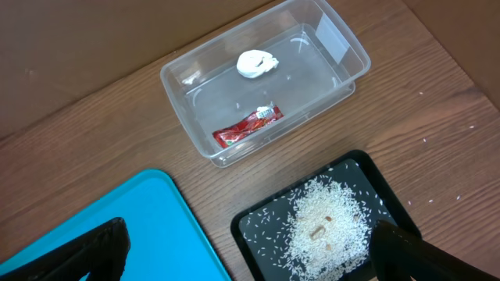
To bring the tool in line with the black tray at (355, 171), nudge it right.
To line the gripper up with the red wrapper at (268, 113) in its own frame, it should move 37 mm right and 87 mm down.
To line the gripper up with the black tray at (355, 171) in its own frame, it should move 197 mm right and 178 mm down.
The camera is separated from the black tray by 469 mm.
